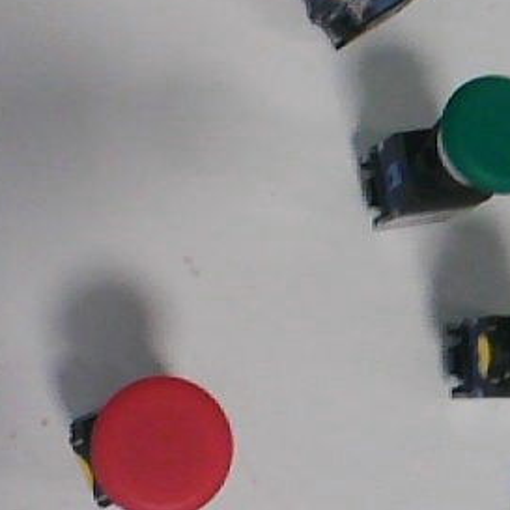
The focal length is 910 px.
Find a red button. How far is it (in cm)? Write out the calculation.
Location: (163, 447)
Endpoints: (92, 447), (232, 447)
Size in pixels = 232 - 92 = 140 px
True size ≈ 3.7 cm
Distance = focal length · true size / size in pixels = 910 · 3.7 / 140 = 24.1 cm
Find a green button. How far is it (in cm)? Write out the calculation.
Location: (494, 126)
Endpoints: (497, 77), (497, 193)
Size in pixels = 193 - 77 = 116 px
True size ≈ 3.7 cm
Distance = focal length · true size / size in pixels = 910 · 3.7 / 116 = 29.0 cm
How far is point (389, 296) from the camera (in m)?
0.35
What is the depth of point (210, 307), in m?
0.33
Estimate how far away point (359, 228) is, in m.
0.35
